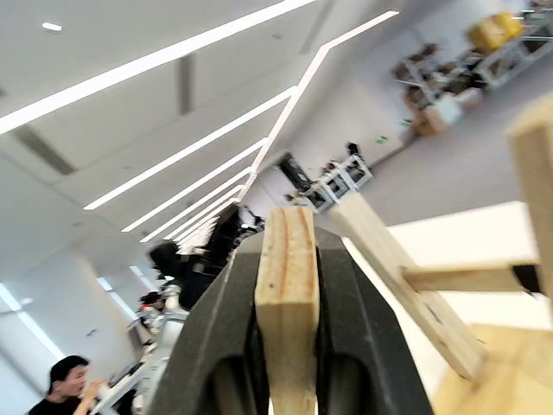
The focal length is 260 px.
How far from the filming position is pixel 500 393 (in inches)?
8.42

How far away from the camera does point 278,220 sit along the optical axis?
8.1 centimetres

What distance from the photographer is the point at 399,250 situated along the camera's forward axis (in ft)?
0.89

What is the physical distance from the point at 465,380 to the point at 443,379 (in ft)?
0.07

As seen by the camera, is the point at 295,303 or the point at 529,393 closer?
the point at 295,303

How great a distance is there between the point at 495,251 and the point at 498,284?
29.0 cm

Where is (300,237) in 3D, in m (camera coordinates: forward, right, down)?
(0.074, 0.004, 0.005)

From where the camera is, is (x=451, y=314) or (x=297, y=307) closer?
(x=297, y=307)

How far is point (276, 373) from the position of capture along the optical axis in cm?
6.7

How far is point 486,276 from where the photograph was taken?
0.19m

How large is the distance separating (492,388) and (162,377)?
28.2 cm

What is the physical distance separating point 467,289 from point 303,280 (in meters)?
0.21

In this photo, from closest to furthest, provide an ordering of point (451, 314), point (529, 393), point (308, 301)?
point (308, 301), point (529, 393), point (451, 314)

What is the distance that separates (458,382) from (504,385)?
4.0 centimetres

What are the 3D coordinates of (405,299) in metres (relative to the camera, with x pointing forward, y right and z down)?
(0.260, 0.116, 0.078)

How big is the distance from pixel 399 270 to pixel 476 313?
0.593 ft

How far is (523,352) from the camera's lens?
23.0 centimetres

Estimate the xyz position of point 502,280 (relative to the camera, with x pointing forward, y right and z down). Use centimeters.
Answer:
(18.2, 14.9, 4.2)

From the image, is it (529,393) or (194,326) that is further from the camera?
(529,393)

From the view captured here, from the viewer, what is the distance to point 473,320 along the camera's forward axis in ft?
1.14

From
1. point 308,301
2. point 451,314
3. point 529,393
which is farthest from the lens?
point 451,314

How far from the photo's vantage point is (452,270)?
0.21 metres

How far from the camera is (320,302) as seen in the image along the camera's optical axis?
6.3 centimetres
